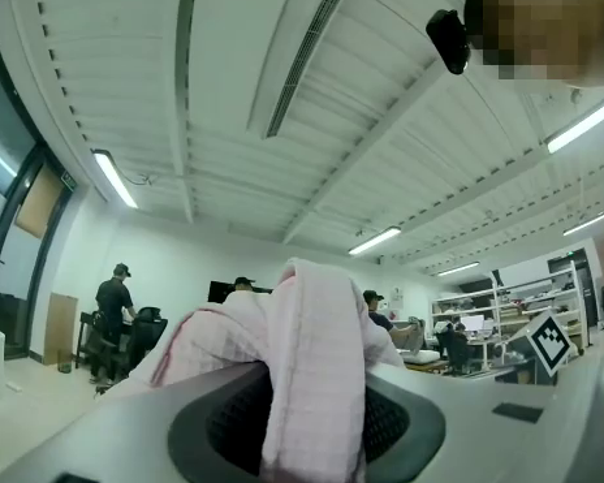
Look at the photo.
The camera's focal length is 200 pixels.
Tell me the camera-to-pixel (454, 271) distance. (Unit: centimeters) 478
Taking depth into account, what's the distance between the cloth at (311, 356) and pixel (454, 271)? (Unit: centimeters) 650
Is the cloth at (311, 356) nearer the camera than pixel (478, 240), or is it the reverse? cloth at (311, 356)
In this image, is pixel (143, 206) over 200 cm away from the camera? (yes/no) yes
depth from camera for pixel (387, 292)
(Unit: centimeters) 449
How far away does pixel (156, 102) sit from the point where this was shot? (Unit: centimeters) 145
